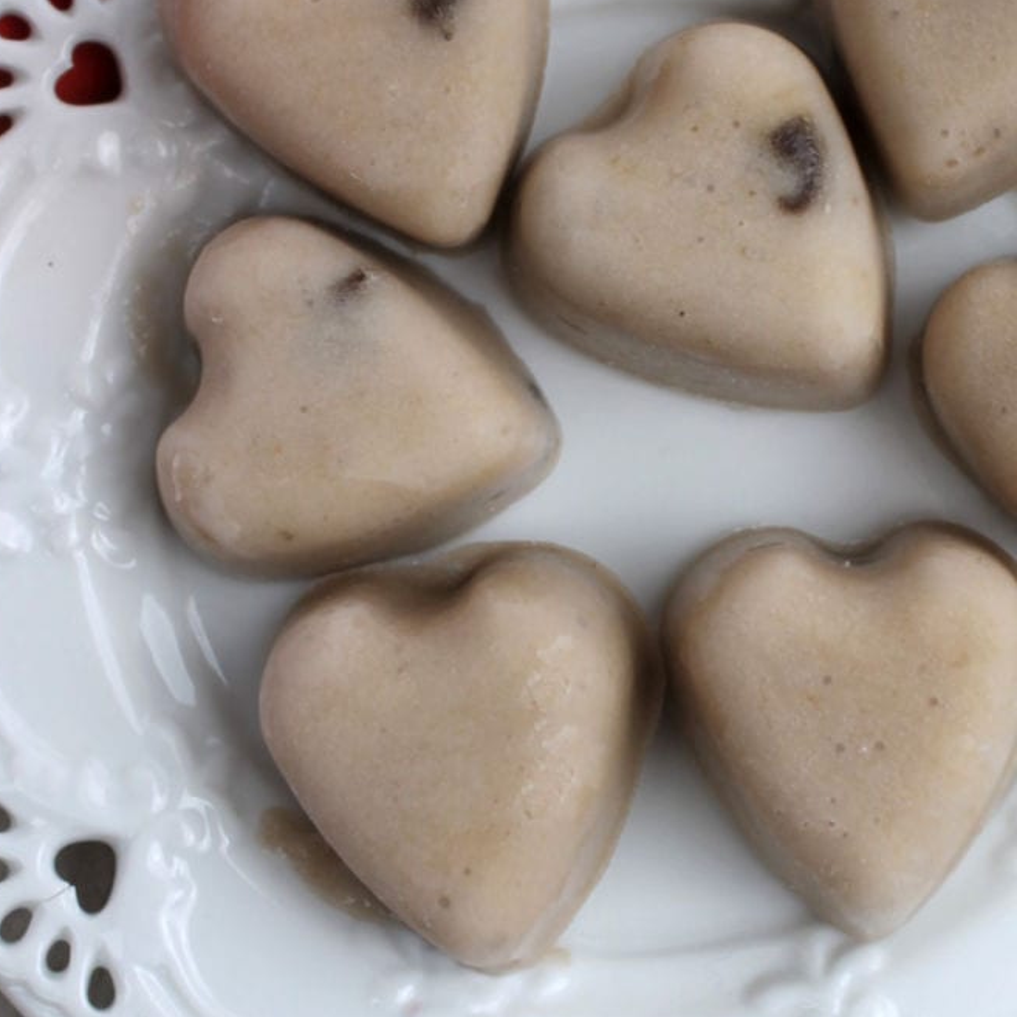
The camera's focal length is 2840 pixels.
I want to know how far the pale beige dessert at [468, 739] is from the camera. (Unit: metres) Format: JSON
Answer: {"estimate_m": 0.338}
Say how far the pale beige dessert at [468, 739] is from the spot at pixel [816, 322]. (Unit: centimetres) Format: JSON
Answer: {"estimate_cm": 6.5}
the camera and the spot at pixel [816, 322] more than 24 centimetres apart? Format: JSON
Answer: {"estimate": true}
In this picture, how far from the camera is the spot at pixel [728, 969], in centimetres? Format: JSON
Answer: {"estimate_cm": 35.4}
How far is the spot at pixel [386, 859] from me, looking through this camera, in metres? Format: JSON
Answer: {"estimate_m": 0.339}
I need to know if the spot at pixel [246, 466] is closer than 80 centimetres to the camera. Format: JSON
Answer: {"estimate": true}
